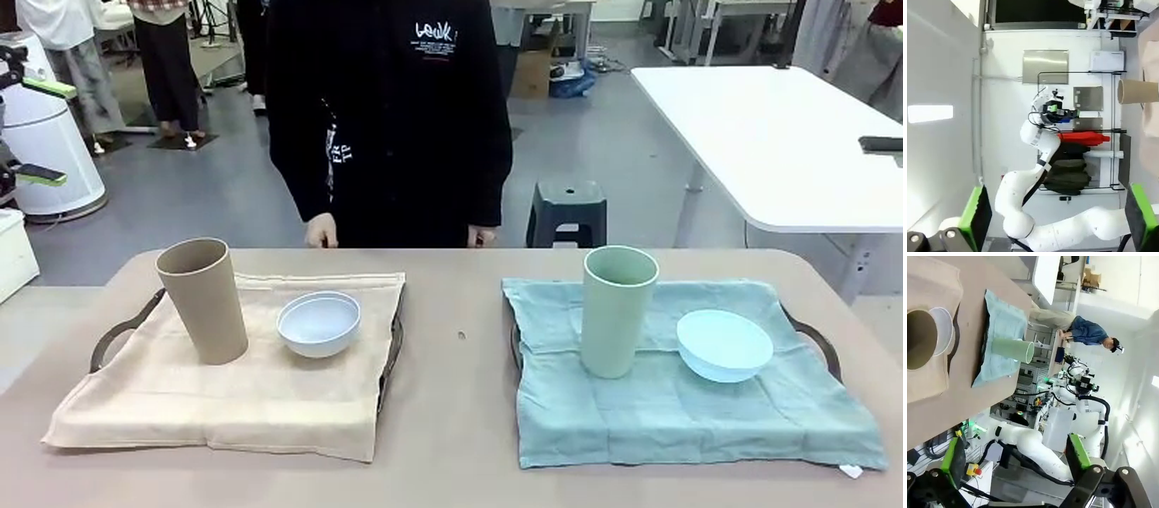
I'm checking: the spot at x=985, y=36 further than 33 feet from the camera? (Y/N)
N
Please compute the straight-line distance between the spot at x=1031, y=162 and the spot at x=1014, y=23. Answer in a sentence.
The segment joining the spot at x=1031, y=162 and the spot at x=1014, y=23 has a length of 8.9 feet.
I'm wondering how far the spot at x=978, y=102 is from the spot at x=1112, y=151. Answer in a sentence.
Measured point to point, the spot at x=1112, y=151 and the spot at x=978, y=102 are 8.9 feet apart.
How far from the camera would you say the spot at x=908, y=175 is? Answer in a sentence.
The spot at x=908, y=175 has a depth from the camera of 8.0 feet.
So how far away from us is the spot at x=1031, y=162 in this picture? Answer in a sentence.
The spot at x=1031, y=162 lies at roughly 16.1 feet from the camera.
